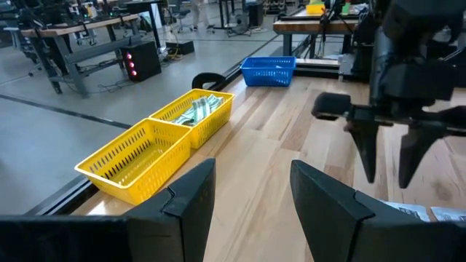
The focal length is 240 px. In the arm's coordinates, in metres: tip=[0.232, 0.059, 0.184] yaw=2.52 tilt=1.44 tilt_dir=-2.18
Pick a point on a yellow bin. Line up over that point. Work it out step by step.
Yellow bin: at (133, 164)
Where the gripper would land: below the picture
Offset right in the picture ≈ -0.203 m
Offset up in the picture ≈ 0.259 m
Picture right, in the arm's axes = (cos(yaw), sin(yaw)) = (cos(2.52), sin(2.52)) = (-0.813, 0.582)
Picture up, in the arm's axes = (-sin(yaw), cos(yaw)) = (-0.582, -0.813)
Move = offset right × picture right + offset up × picture up = -0.203 × (-0.813, 0.582) + 0.259 × (-0.582, -0.813) = (0.014, -0.329) m
Target = tip + move = (0.232, 0.059) + (0.014, -0.329) = (0.246, -0.270) m
Distance to move = √(0.014² + (-0.329)²) = 0.329 m
Lined up before moving (within 0.02 m)? 0.329 ≥ 0.02, so no
